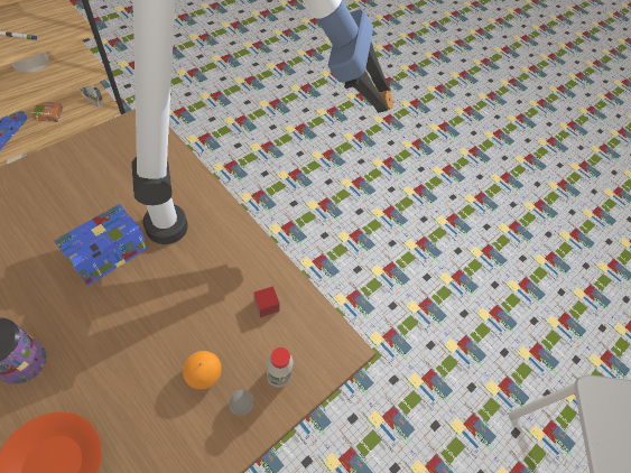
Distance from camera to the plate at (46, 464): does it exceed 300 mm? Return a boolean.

true

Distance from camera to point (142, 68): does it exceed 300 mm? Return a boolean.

true

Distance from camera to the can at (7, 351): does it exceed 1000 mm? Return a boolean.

false

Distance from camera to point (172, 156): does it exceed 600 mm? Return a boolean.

true

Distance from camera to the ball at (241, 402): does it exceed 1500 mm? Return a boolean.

false

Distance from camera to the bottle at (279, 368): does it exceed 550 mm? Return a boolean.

true

